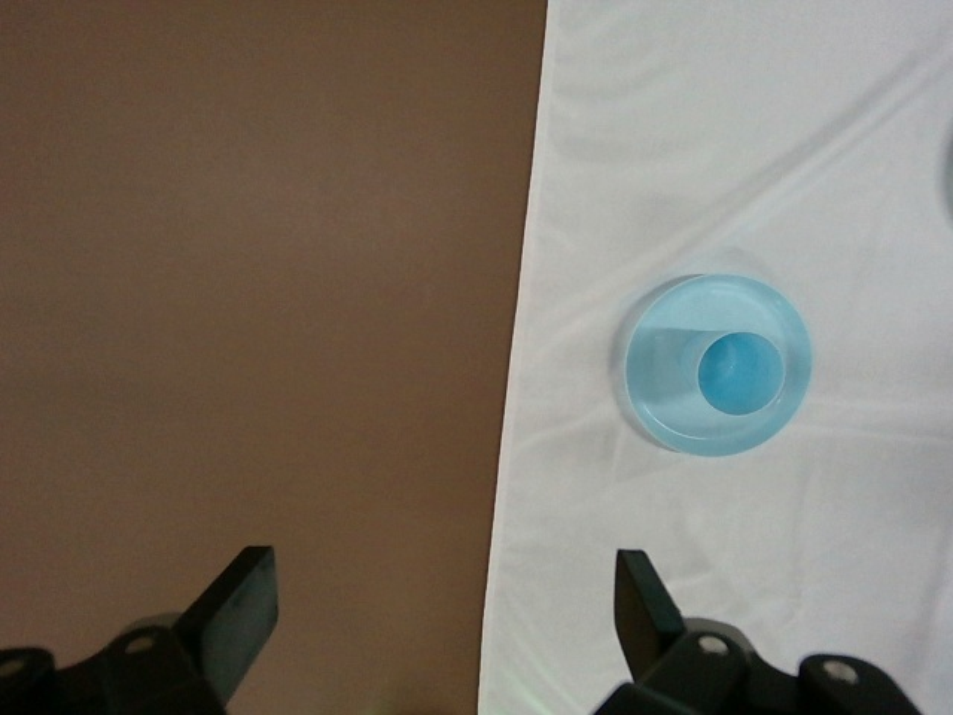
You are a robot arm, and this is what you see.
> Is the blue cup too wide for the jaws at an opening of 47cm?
No
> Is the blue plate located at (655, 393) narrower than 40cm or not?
Yes
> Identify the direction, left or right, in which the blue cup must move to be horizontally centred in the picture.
left
